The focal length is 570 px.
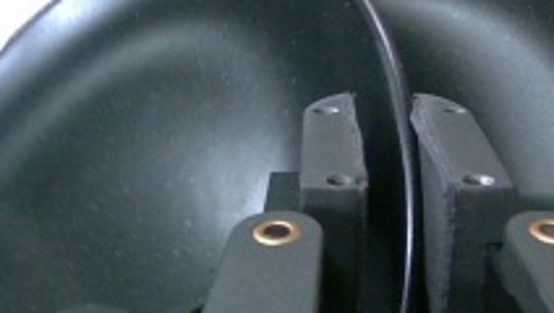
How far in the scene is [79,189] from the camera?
8.11 inches

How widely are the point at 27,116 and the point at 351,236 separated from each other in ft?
0.585

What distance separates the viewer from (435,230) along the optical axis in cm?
8.0

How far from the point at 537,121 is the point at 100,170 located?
0.466 feet

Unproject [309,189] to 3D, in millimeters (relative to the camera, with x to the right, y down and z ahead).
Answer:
(4, 4, 75)

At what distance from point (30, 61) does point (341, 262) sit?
0.179 meters

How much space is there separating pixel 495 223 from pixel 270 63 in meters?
0.102

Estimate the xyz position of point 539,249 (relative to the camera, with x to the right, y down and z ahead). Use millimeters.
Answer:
(30, 11, 63)

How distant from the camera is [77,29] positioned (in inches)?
8.30

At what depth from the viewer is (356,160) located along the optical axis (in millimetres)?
81

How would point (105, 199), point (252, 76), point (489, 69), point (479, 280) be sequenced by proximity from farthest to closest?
point (105, 199) → point (252, 76) → point (489, 69) → point (479, 280)

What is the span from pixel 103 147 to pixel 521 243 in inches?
6.52

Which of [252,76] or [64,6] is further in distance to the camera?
[64,6]

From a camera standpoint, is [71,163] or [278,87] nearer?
[278,87]

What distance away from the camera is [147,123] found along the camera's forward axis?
0.194 m

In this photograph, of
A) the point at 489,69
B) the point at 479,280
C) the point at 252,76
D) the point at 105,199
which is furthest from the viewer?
the point at 105,199

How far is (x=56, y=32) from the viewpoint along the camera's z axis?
0.213 m

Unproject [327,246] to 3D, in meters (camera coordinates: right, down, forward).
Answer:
(0.007, 0.012, 0.076)

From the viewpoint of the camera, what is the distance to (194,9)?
185mm

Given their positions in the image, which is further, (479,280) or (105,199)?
(105,199)

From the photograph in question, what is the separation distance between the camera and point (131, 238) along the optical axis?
0.186 metres

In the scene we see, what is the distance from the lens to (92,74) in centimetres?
21.2

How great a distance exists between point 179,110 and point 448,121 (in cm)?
11.4
